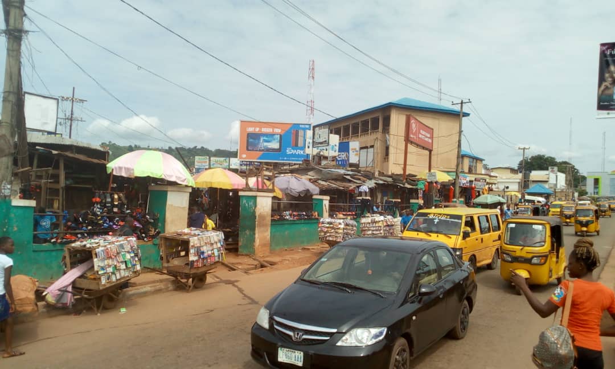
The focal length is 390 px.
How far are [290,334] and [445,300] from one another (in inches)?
90.7

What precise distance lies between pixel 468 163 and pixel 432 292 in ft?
145

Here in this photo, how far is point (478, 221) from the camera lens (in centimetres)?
1133

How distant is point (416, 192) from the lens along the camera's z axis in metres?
28.7

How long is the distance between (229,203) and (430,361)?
1370 centimetres

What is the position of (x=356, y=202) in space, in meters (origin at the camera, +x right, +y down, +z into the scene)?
(2.82, 1.03, 22.22)

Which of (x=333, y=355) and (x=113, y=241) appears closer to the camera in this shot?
(x=333, y=355)

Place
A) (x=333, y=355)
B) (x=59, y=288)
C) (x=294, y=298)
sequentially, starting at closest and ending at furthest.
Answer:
(x=333, y=355)
(x=294, y=298)
(x=59, y=288)

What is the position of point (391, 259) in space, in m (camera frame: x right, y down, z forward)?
(1.06, 0.95, 4.91)

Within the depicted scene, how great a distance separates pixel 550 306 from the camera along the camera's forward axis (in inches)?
120

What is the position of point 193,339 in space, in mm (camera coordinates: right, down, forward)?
(-1652, 2257, 5652)

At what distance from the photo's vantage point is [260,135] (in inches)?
1033

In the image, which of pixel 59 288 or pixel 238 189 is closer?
pixel 59 288

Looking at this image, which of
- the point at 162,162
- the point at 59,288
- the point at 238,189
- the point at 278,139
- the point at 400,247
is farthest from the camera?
the point at 278,139

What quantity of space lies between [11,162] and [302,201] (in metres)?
11.6

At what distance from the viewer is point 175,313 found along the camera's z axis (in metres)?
7.04

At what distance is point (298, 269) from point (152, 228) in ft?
14.2

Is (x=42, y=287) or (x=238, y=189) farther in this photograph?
(x=238, y=189)

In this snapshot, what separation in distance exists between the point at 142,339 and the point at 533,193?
62104 mm

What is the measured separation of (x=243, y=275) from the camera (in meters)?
10.5

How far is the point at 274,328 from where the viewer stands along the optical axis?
4016mm

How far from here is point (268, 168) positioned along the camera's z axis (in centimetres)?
2808

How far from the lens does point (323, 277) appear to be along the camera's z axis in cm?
499
